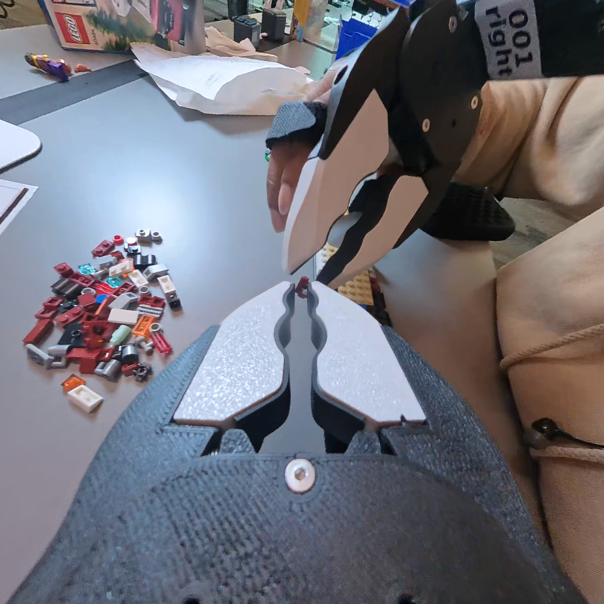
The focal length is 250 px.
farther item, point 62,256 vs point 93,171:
Point 93,171
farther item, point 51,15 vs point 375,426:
Point 51,15
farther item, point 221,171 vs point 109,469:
Point 221,171
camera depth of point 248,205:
282mm
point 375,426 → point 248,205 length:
271mm
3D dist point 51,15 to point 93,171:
305mm
